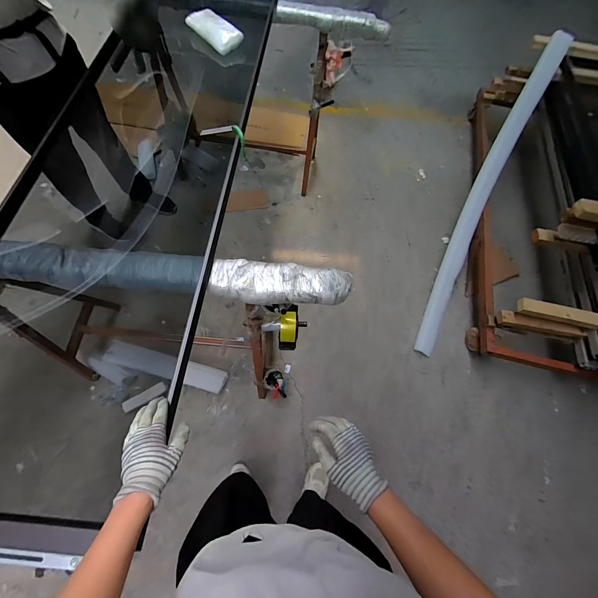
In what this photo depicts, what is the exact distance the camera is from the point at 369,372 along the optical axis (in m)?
1.445

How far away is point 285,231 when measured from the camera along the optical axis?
1.743 m

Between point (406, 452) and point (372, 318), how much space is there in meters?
0.635

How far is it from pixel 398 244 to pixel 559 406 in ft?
3.731

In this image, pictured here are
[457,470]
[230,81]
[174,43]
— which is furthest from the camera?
[230,81]

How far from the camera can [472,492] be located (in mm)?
1244

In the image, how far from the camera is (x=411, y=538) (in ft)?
1.278

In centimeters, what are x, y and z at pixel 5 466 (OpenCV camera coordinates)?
(-126.5, 72.1, 123.9)

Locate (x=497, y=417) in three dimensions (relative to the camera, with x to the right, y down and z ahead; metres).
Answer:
(0.937, 0.563, 1.358)

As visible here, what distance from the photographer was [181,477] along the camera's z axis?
124.2cm

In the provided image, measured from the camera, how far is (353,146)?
2.126 meters

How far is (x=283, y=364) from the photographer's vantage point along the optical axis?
56.40 inches

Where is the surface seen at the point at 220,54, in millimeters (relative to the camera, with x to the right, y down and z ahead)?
(-263, -821, 965)

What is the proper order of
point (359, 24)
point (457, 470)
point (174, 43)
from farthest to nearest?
point (174, 43), point (457, 470), point (359, 24)

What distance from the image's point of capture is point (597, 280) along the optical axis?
119.9cm

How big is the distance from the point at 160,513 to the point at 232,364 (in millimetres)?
650

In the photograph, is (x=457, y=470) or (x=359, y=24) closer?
(x=359, y=24)

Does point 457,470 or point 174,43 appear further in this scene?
point 174,43

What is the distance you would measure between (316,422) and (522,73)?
2.069 m

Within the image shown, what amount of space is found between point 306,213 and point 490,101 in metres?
1.528

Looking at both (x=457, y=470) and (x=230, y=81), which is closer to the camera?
(x=457, y=470)

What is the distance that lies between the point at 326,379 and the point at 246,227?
0.998 metres

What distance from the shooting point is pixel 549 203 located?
1558 mm
